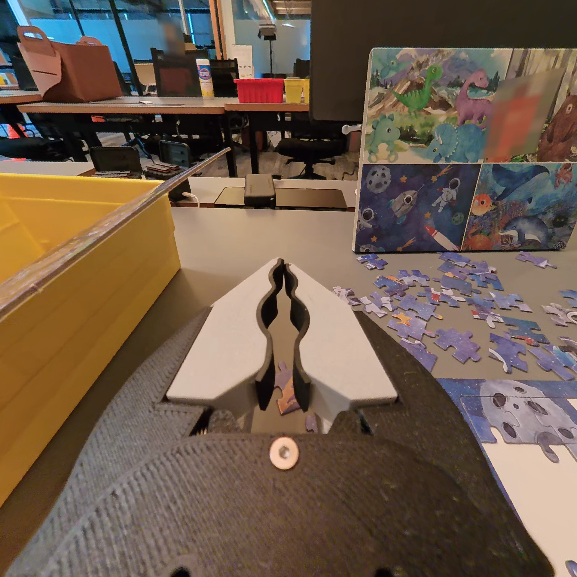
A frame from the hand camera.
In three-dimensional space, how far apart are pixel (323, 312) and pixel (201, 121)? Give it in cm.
approx. 183.7 cm
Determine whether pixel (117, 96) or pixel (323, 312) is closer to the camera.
pixel (323, 312)
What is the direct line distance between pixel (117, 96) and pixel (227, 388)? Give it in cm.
approx. 252.9 cm
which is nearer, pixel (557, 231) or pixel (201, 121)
pixel (557, 231)
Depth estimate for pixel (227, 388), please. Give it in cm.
approx. 6.7 cm
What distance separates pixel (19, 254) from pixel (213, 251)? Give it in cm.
approx. 22.2 cm
